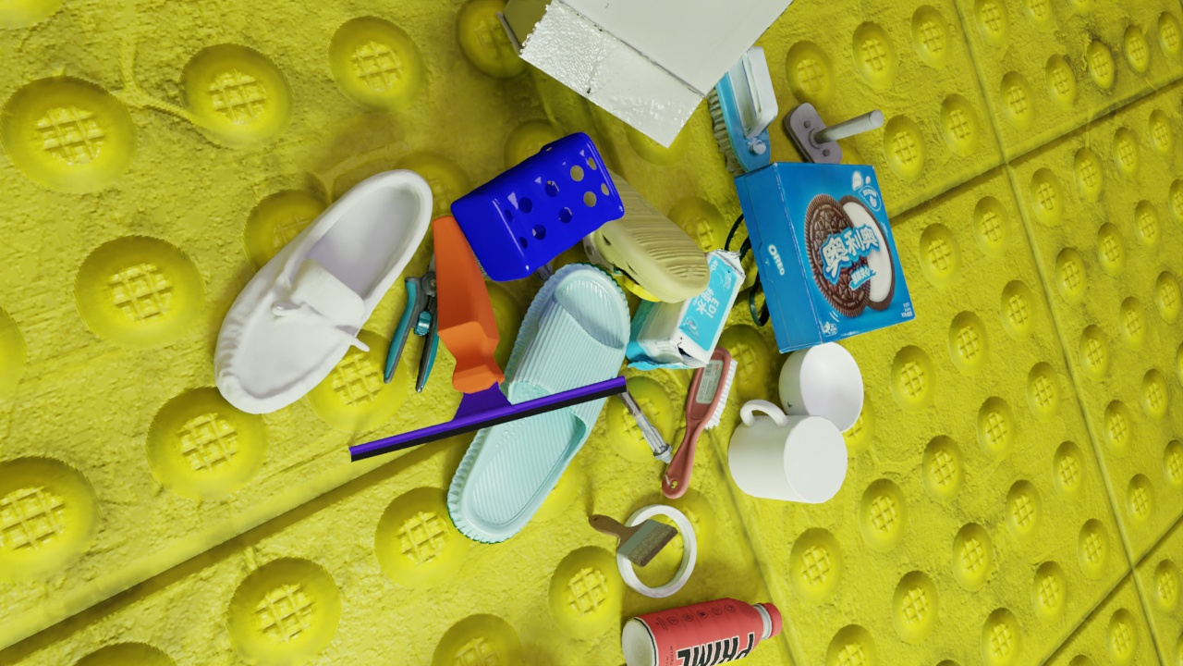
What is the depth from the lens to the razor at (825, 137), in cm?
98.9
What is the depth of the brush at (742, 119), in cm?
94.4
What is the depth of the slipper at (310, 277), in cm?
70.6
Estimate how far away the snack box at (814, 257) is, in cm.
95.6
